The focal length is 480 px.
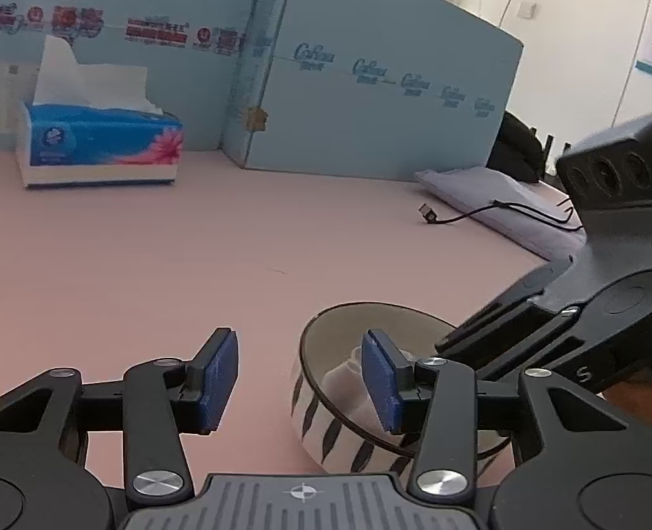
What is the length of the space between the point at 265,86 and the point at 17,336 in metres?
0.406

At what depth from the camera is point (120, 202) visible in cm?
40.7

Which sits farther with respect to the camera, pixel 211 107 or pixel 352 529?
pixel 211 107

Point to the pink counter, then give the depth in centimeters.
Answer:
(46,274), 28.5 centimeters

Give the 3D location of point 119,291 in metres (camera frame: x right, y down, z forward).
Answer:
(-0.136, 0.019, 0.299)

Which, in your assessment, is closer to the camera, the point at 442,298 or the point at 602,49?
the point at 442,298

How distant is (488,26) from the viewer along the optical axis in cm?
67.2

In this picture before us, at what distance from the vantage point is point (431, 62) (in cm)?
64.7

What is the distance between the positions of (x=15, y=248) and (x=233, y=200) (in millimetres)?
234

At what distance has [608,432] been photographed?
68 mm

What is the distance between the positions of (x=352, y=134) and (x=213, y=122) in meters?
0.187

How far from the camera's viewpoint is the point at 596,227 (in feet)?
0.737

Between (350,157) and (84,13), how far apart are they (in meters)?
0.396

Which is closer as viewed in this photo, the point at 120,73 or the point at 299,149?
the point at 120,73

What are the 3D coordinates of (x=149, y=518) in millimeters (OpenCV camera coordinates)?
(-21, 31, 50)

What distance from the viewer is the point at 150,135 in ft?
1.396

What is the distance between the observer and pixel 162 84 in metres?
0.513

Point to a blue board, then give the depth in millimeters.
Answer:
(46, 10), 376 millimeters

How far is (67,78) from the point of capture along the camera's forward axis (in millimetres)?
394
